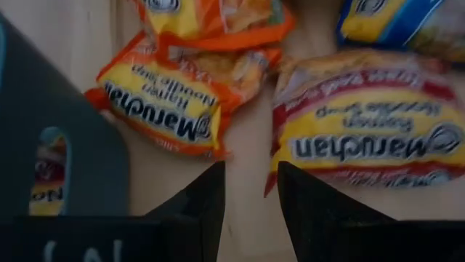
How far should the end effector advance along its axis to be level with the red-print packet located at (363, 142)?
[A] 2.8 centimeters
[B] 11.4 centimeters
[C] 5.7 centimeters
[D] 22.8 centimeters
A
fingertips to the orange-print packet located at (171, 109), forward component along the approach axis only?
[A] 8.8 centimeters
[B] 5.4 centimeters
B
Looking down from my wrist, is the red-print packet located at (363, 142) off to my left?
[A] Yes
[B] No
B
